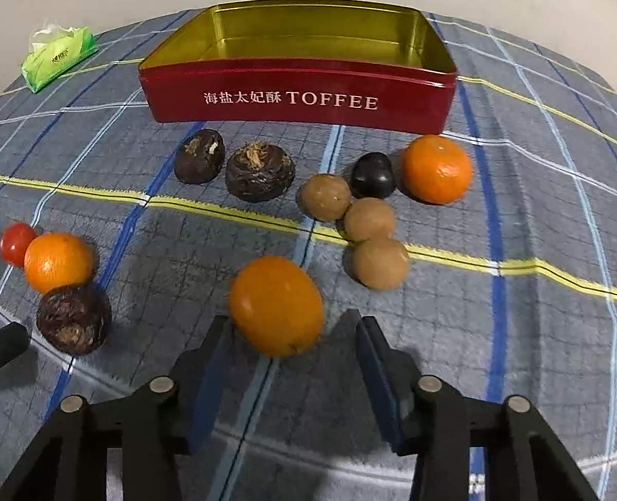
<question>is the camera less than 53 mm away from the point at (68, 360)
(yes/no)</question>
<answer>No</answer>
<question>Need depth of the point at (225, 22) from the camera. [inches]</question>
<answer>The point at (225, 22) sits about 11.1 in away.</answer>
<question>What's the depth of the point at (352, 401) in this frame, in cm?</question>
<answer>The point at (352, 401) sits about 11.9 cm away.</answer>
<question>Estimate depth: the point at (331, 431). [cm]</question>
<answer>Estimated at 11.3 cm.</answer>
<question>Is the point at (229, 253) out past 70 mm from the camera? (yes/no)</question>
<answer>Yes</answer>
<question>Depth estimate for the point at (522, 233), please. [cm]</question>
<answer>Depth: 15.6 cm.</answer>
